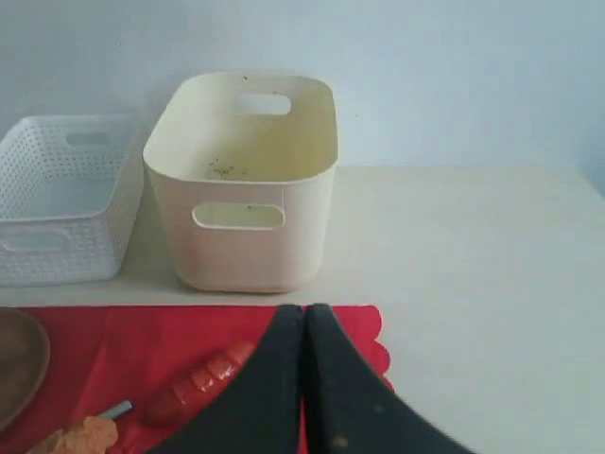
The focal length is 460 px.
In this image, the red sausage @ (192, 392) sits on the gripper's left.
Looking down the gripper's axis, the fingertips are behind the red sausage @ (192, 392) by 18.8 cm.
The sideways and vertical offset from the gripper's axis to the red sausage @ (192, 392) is 8.2 cm left and 18.4 cm down.
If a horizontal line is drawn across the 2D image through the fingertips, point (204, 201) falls above it.
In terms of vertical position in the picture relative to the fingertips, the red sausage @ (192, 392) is further down.
